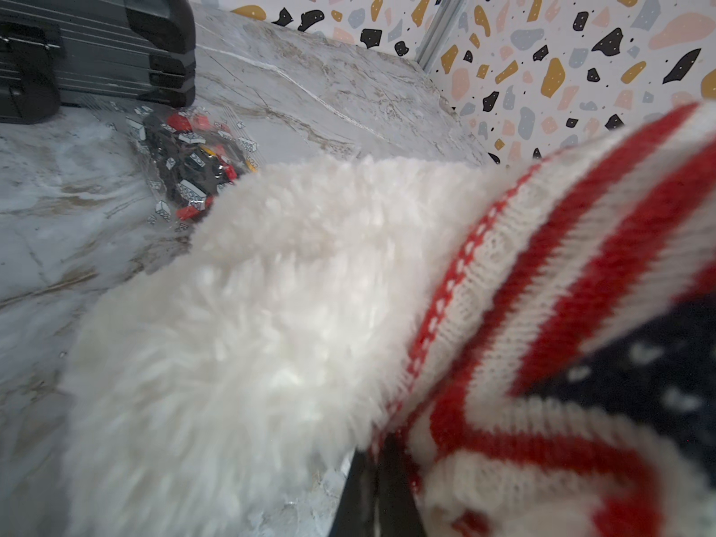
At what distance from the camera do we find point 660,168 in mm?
63

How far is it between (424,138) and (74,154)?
47.0cm

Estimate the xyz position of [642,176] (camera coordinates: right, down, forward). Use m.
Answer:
(0.063, -0.019, 0.064)

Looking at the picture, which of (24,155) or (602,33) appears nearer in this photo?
(24,155)

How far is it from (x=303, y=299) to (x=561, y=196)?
6.4 cm

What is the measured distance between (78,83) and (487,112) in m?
0.714

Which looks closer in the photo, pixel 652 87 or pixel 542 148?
pixel 652 87

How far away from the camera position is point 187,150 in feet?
0.830

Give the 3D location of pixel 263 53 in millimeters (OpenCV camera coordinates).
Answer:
(-135, -290, 459)

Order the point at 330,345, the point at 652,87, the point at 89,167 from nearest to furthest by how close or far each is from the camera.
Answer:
1. the point at 330,345
2. the point at 89,167
3. the point at 652,87

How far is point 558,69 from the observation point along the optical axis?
59.1cm

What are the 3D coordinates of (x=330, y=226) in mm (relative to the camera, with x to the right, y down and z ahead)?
(-6, -9, 75)

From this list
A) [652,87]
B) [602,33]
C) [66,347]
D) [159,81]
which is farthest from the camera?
[602,33]

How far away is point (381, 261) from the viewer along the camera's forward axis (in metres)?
0.071

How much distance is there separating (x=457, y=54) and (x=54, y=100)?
75.3cm

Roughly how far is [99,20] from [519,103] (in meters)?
0.698

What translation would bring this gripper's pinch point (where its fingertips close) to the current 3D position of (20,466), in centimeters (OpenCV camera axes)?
(-17.7, 4.0, 6.9)

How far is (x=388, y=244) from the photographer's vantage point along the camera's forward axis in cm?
7.2

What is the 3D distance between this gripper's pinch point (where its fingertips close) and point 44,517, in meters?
0.183

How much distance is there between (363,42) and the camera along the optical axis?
0.666 meters

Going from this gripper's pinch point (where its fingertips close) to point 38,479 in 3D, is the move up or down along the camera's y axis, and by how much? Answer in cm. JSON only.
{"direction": "down", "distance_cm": 4.7}

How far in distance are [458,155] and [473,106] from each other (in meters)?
0.234

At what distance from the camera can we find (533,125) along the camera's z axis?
2.100 feet

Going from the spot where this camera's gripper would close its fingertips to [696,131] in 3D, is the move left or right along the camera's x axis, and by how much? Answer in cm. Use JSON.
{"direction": "right", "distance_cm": 7.0}

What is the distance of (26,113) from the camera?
247 mm

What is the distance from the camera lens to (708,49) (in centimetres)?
45.4

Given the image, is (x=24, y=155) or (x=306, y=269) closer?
(x=306, y=269)
